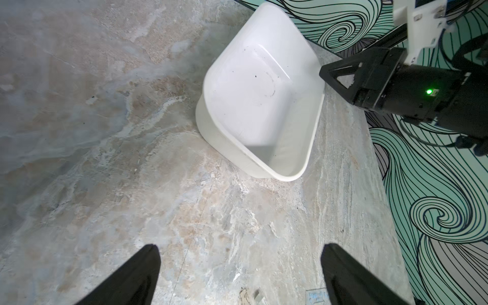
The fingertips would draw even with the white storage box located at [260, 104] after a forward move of 24 centimeters.
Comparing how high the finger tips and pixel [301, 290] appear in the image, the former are higher.
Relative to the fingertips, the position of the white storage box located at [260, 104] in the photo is higher.
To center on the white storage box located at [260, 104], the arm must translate right.
